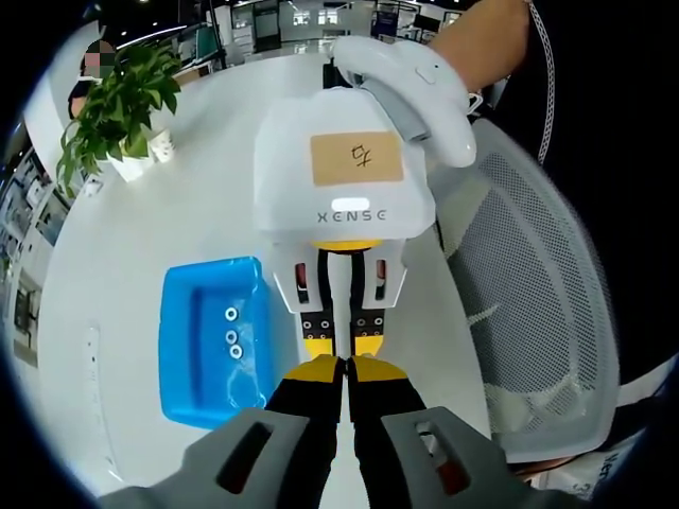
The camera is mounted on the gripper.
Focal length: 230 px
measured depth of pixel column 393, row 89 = 6 centimetres
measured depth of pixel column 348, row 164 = 6 centimetres
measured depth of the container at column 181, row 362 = 18 centimetres
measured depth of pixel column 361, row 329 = 15 centimetres
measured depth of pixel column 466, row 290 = 28 centimetres
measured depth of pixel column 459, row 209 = 30 centimetres
